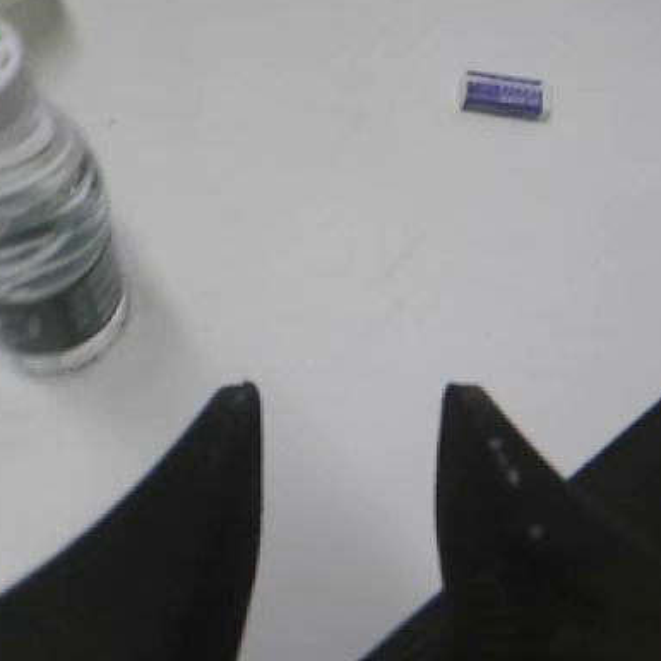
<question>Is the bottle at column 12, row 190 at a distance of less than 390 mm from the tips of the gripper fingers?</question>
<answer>Yes</answer>
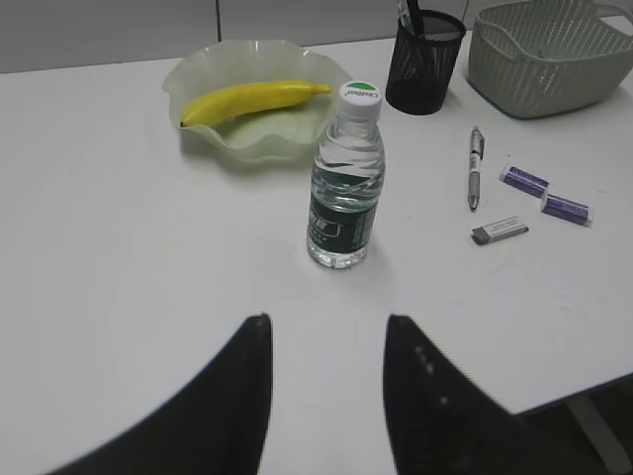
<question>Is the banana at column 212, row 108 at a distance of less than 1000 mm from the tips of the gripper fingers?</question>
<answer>Yes</answer>
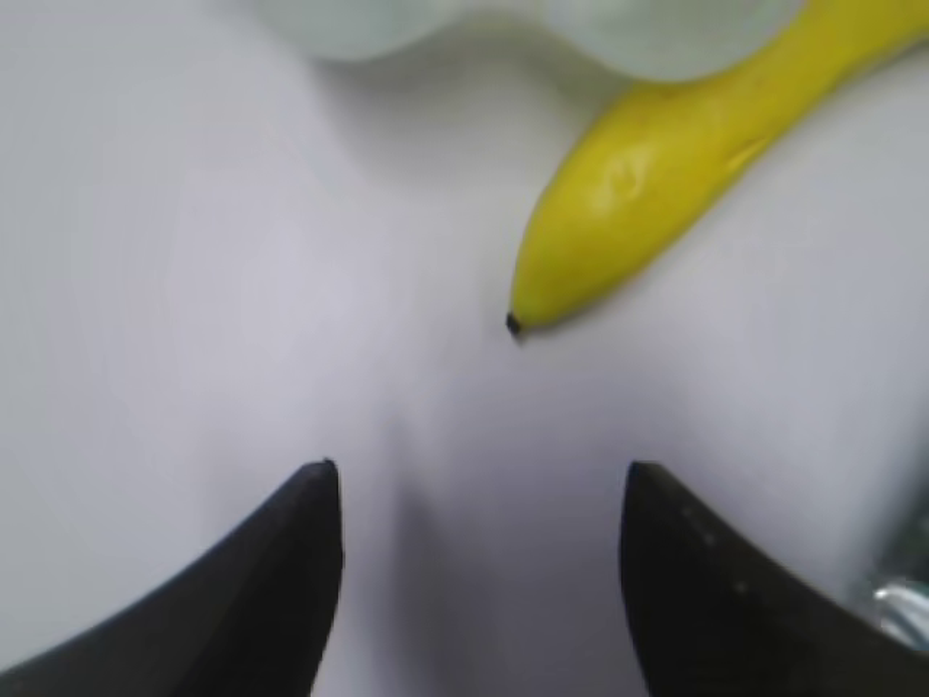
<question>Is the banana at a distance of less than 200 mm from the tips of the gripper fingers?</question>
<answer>Yes</answer>
